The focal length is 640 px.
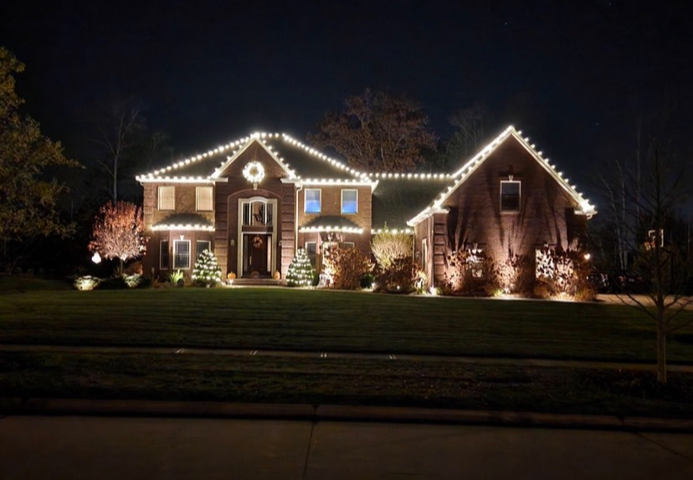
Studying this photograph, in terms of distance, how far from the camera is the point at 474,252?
93.2ft

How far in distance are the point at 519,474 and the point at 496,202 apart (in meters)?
23.5

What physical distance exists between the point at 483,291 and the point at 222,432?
68.1 ft

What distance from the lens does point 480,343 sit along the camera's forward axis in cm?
1470

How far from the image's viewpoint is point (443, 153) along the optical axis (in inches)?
2175

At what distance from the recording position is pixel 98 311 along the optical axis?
61.3 ft

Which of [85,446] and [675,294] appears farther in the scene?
[675,294]

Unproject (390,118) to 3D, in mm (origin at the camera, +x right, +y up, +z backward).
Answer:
(3536, 9767, -51750)

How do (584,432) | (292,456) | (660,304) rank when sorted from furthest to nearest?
(660,304)
(584,432)
(292,456)

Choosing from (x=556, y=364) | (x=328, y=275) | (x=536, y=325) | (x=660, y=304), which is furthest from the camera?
(x=328, y=275)

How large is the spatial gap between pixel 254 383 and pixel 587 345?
8.45 metres

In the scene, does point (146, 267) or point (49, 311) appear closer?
point (49, 311)

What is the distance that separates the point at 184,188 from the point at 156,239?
3.16 meters

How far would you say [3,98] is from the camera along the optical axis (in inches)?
829

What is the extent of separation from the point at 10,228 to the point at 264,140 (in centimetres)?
1759

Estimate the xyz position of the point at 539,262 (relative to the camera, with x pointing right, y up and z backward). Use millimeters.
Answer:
(8532, -999, -28438)

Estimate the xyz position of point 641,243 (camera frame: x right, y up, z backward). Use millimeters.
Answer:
(5707, -65, -12438)

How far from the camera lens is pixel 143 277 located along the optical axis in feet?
101

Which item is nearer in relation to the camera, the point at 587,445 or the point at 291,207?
the point at 587,445

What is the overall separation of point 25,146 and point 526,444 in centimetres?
1909

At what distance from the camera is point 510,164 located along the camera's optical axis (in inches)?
1157

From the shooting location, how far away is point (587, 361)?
1330 centimetres

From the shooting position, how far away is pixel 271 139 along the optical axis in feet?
126
